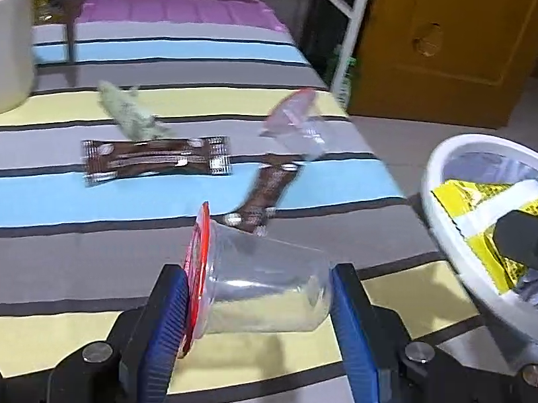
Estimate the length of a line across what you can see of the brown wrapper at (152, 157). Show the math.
True size ≈ 9.5 cm
Edge pixels: (84, 163), (229, 152)
Apparent size = √((229 − 84)² + (163 − 152)²) = 145 px
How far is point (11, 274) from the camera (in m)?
0.18
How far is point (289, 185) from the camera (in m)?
0.27
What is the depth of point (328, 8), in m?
1.23
